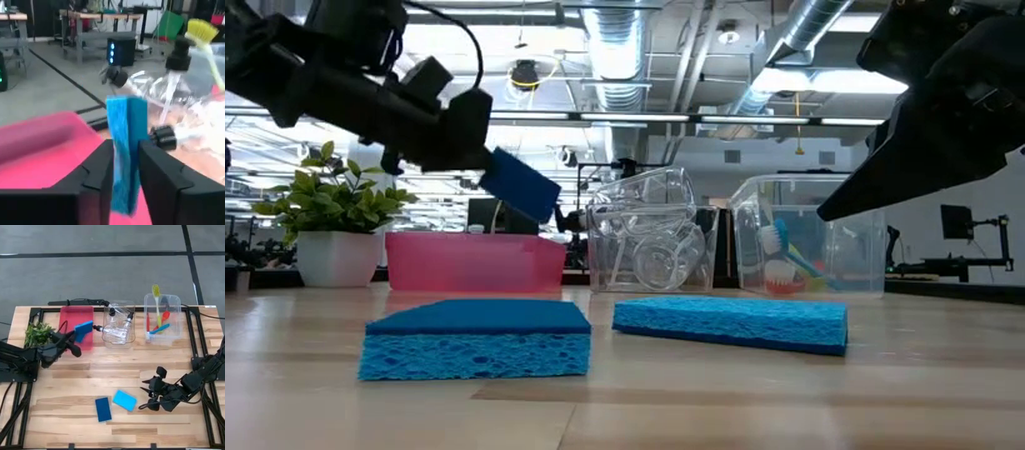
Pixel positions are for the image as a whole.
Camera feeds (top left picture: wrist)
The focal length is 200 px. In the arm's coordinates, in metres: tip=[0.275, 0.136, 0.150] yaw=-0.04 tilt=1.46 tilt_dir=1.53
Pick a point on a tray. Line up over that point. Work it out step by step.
Tray: pixel (1, 157)
Spot straight below the gripper: (127, 149)
Gap right in the picture ~ -0.164 m
Gap up in the picture ~ 0.153 m, ignoring height (the point only appears below the landing spot because of the viewpoint)
Picture right, in the arm's axes = (cos(yaw), sin(yaw)) = (cos(-0.04), sin(-0.04)) = (0.999, -0.040)
Picture up, in the arm's axes = (-sin(yaw), cos(yaw)) = (0.040, 0.999)
Move = gap right * picture right + gap up * picture up = -0.164 * (0.999, -0.040) + 0.153 * (0.040, 0.999) = (-0.158, 0.159) m
New position = tip + move = (0.275, 0.136) + (-0.158, 0.159) = (0.117, 0.295) m
Distance to move = sqrt((-0.158)**2 + 0.159**2) = 0.224 m
Already lined up (within 0.02 m)? 0.224 >= 0.02, so no
